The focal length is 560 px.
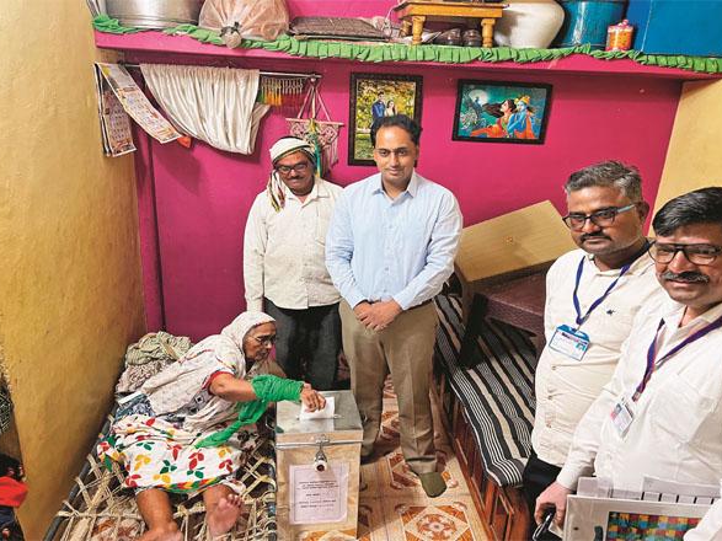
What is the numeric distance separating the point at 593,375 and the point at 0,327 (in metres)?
1.86

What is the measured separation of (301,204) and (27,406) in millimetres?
1368

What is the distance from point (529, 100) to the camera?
3.04 m

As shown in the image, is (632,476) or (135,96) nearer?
(632,476)

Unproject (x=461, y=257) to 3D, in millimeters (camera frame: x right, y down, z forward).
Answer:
(509, -65, 2826)

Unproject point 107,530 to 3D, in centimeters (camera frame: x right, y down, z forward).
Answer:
(-102, 105, 229)

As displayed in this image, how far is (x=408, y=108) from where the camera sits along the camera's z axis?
3.04 m

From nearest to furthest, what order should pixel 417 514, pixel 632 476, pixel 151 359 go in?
pixel 632 476 → pixel 417 514 → pixel 151 359

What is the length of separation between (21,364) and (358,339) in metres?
1.25

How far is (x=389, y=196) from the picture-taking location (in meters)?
2.30

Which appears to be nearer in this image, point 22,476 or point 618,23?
point 22,476

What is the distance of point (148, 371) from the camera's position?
292 centimetres

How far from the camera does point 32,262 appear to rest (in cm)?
203

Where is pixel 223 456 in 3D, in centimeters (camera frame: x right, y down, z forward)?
(-57, 78, 236)

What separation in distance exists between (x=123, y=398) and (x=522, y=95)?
8.34 feet

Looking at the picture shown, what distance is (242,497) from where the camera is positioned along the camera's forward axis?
7.58 ft

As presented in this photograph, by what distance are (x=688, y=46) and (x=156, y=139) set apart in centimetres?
268

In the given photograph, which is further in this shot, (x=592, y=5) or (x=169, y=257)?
(x=169, y=257)

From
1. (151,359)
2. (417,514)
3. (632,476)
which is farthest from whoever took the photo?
(151,359)

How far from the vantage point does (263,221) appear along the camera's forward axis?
8.93 feet

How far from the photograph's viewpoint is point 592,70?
2.72 m

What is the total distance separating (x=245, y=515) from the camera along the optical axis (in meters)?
2.33

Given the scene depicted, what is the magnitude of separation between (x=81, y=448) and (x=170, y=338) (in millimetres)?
765
